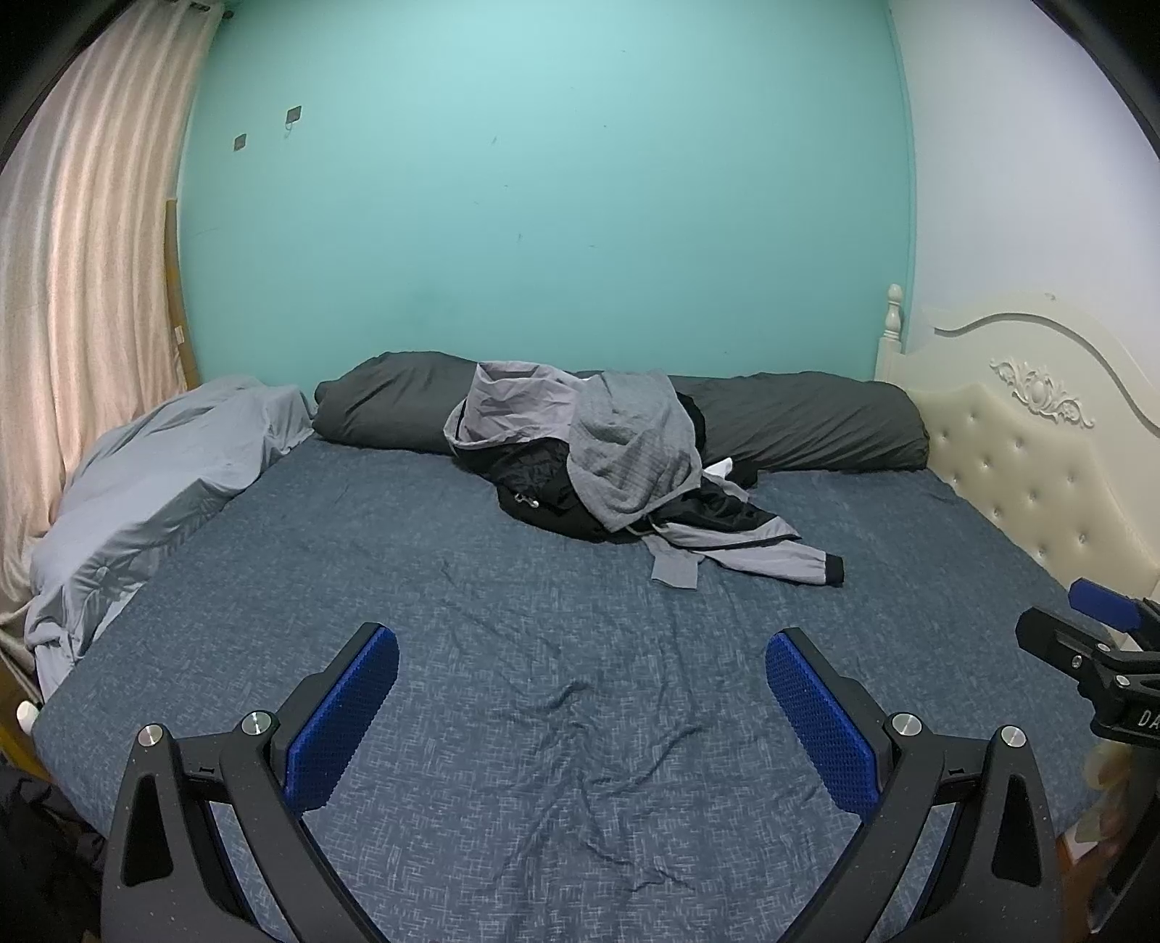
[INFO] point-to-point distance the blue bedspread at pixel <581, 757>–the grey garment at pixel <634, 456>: 47.6 centimetres
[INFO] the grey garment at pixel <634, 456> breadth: 24.1 centimetres
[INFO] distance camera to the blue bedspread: 41.4 centimetres
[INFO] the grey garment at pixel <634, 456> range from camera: 73.3 centimetres
